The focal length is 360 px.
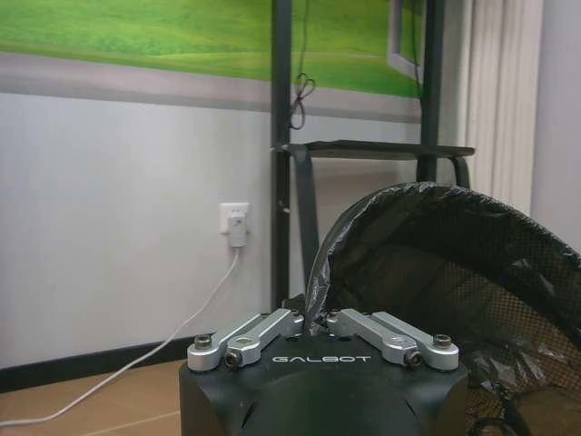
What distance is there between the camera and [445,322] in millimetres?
280

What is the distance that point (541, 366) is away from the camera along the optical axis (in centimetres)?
25.1

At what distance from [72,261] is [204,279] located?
1.086ft

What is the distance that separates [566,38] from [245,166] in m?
1.17

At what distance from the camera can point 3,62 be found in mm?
770

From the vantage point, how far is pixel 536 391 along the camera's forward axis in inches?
9.65

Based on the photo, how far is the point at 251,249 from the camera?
1052mm

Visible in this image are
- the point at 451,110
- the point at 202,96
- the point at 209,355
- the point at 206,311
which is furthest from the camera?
the point at 451,110

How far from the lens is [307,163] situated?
808 millimetres

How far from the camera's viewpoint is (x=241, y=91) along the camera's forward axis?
98.5cm

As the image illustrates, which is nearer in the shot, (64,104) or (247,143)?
(64,104)

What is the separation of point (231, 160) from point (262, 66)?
0.913 feet

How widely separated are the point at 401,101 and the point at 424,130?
0.476 feet

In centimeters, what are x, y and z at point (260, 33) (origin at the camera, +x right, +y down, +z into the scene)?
(-8.9, -53.2, 98.6)

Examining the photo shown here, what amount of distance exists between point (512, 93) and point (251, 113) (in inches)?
35.47

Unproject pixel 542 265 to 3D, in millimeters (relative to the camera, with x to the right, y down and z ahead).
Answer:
(181, 30, 256)

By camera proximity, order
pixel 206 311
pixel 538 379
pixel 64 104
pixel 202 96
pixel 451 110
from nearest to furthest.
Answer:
pixel 538 379 < pixel 64 104 < pixel 202 96 < pixel 206 311 < pixel 451 110

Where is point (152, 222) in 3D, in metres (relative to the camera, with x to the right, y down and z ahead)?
(-0.365, -0.004, 0.935)

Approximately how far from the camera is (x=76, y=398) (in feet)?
2.69

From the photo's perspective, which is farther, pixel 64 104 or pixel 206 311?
pixel 206 311

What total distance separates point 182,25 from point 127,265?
0.63 m

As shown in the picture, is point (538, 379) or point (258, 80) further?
point (258, 80)

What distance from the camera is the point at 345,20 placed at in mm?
1086
